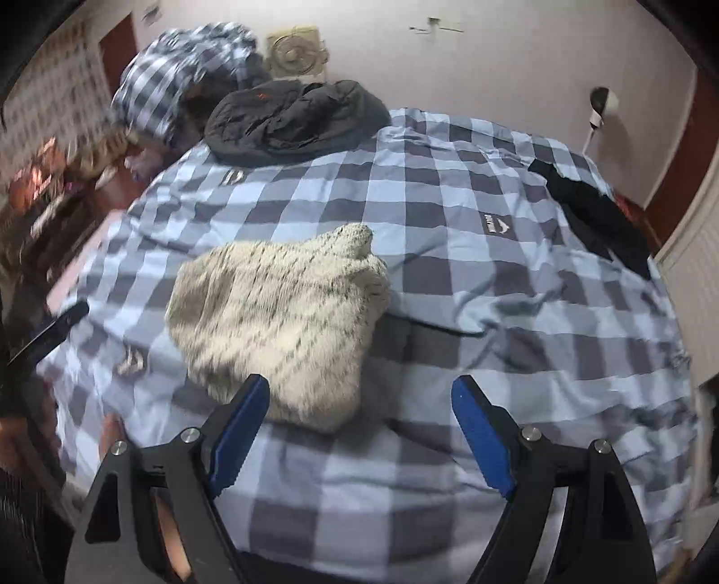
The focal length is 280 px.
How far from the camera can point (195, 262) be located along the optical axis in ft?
0.93

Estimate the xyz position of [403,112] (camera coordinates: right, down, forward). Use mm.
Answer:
(144, -638, 737)

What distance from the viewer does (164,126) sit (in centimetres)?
99.2

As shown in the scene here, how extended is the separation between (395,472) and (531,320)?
0.31m

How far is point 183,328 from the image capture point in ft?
0.90

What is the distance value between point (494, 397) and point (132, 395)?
1.761 ft

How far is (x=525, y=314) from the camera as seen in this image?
0.39 metres

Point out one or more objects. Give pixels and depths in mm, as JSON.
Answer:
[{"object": "fuzzy cream knitted garment", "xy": [279, 318], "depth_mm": 261}, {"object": "blue-and-grey checked bed cover", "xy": [471, 232], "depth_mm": 486}]

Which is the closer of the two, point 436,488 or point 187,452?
point 187,452

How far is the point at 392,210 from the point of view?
0.52 m

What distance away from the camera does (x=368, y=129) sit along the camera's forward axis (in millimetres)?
672

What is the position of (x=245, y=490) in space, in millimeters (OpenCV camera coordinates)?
(-136, 221, 257)

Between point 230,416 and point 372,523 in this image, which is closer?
point 230,416

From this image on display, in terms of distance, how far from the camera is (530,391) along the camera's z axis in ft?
1.06

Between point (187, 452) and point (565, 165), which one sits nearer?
point (187, 452)

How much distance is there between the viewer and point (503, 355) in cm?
35.5

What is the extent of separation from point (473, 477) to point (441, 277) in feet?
0.98

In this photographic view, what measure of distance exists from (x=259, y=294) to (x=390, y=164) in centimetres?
52.1
